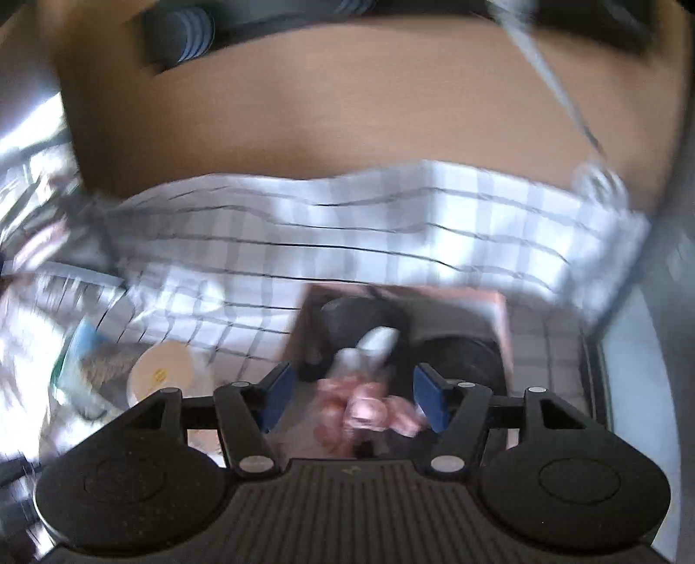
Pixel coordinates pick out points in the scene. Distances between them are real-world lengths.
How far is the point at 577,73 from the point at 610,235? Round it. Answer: About 14 cm
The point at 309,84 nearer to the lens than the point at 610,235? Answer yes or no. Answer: No
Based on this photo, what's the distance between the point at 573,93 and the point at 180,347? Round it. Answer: About 40 cm
